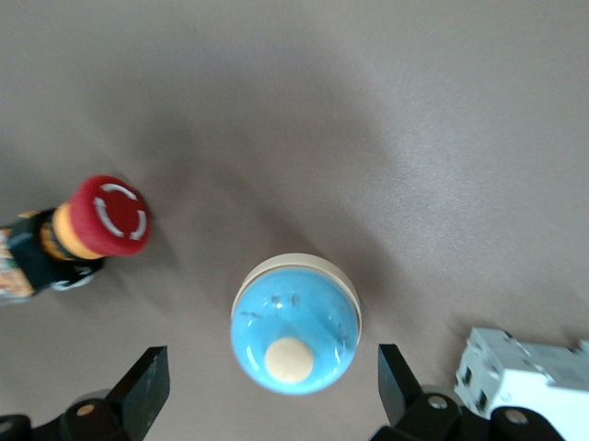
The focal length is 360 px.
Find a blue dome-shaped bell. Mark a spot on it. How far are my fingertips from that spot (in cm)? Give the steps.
Where the fingertips would meet: at (273, 351), depth ≈ 16.4 cm
Blue dome-shaped bell: at (294, 321), depth ≈ 14.4 cm
Forward = object depth - fingertip depth = 14.4 - 16.4 = -2.0 cm
Right of the fingertips ≈ 1.0 cm
Down from the fingertips ≈ -2.0 cm
Total distance = √(forward² + right² + down²) = √((-2.0)² + 1.0² + (-2.0)²) = 3.0 cm
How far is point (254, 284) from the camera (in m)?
0.16
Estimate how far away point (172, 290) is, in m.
0.19
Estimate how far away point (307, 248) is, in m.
0.17
